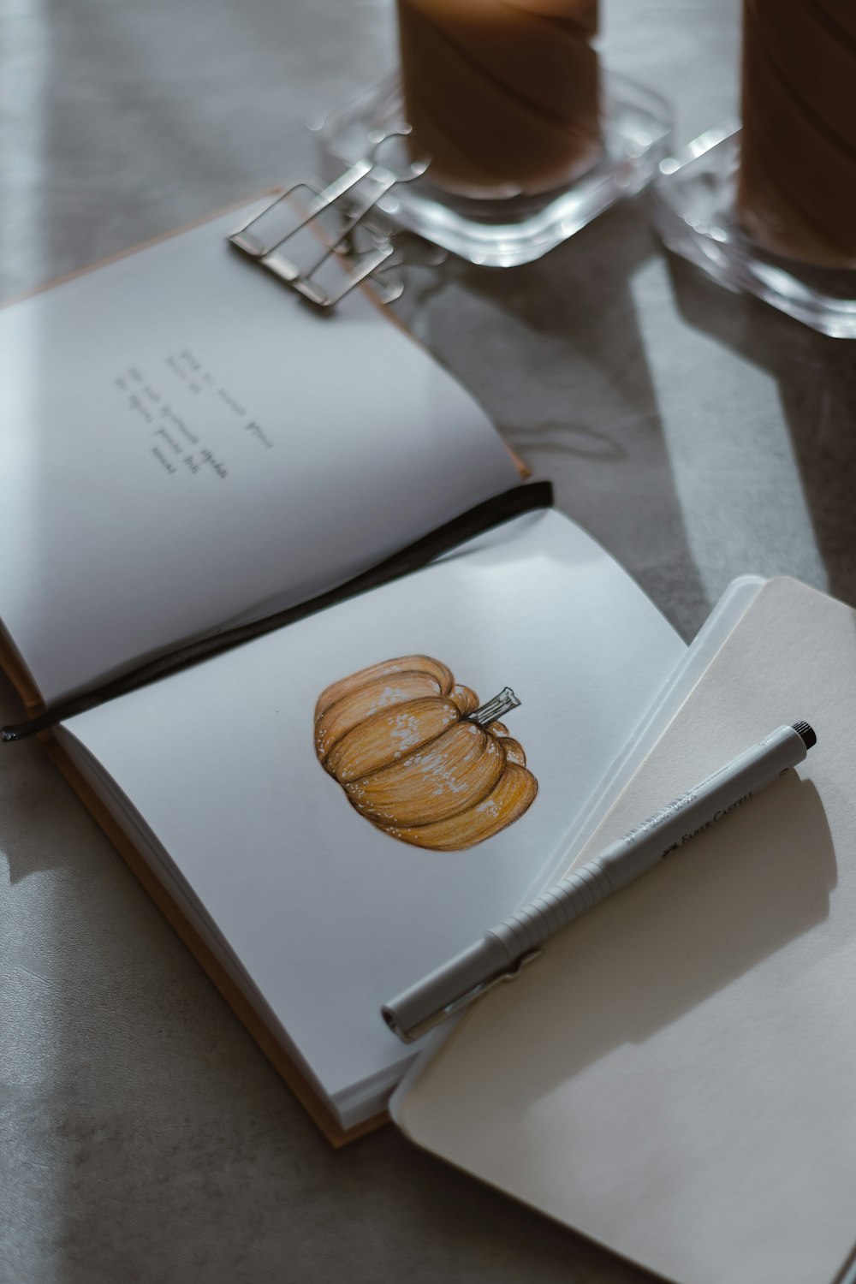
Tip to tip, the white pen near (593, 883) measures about 12.4 centimetres.
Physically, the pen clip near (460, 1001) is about 3.9 centimetres in length.
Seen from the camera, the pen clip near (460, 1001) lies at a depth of 43.9 centimetres.
